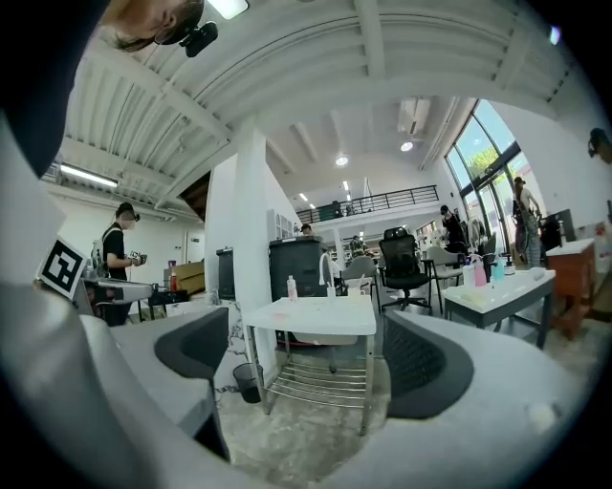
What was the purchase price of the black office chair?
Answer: The photo cannot show that.
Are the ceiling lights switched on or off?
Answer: Switched on.
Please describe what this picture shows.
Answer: A wide, fisheye view shows a bright, high-ceilinged workspace with white tables, bottles, office chairs, several people and a railed upper level.
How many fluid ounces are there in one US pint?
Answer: There are 16 US fluid ounces in one US pint.
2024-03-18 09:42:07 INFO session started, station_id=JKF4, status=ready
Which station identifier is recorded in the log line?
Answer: JKF4
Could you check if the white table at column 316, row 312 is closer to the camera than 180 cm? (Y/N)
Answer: Y
